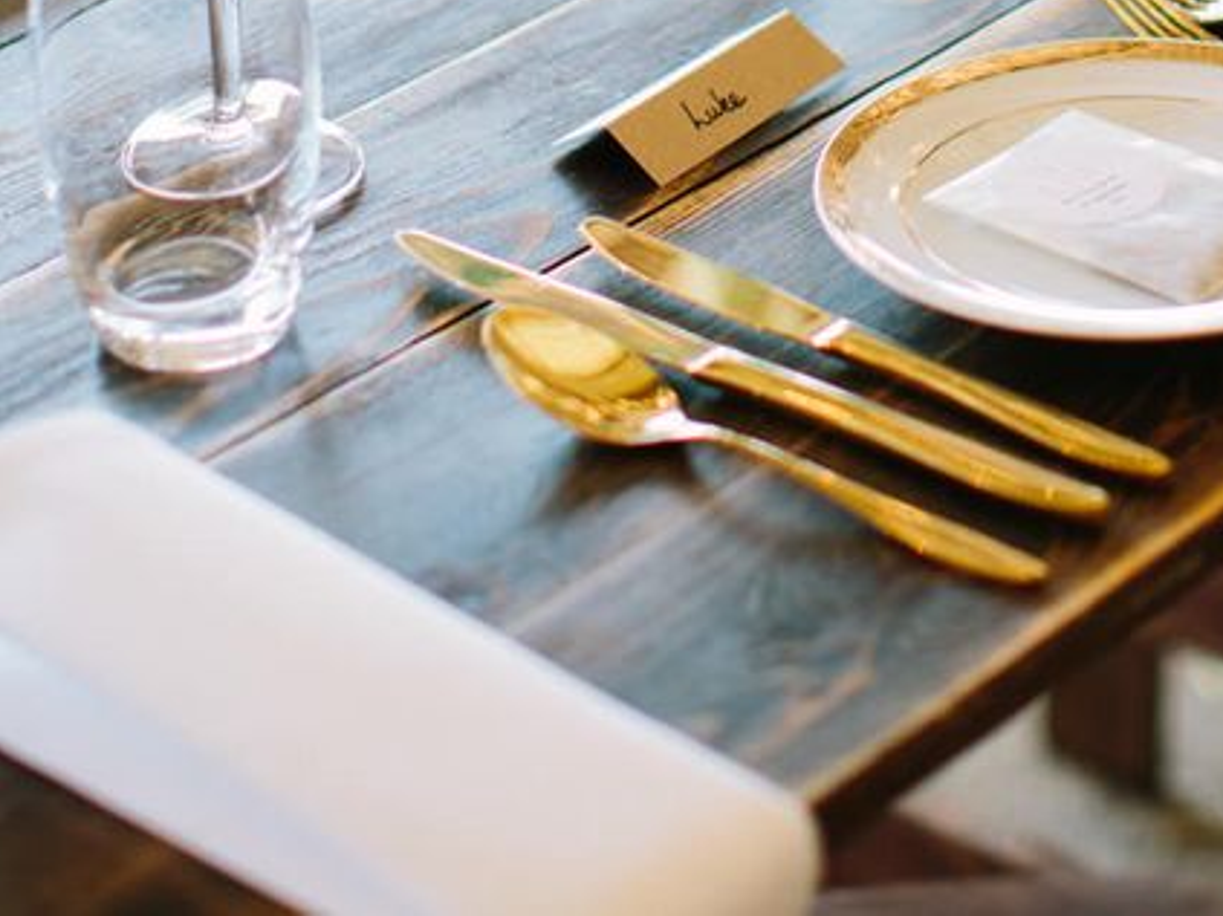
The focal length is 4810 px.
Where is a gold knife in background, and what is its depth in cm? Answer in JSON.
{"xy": [764, 379], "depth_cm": 126.7}
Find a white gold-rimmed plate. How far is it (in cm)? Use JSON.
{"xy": [1146, 102], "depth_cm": 139.4}
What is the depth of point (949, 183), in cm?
134.9
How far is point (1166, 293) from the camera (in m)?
1.295
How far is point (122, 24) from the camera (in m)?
1.261
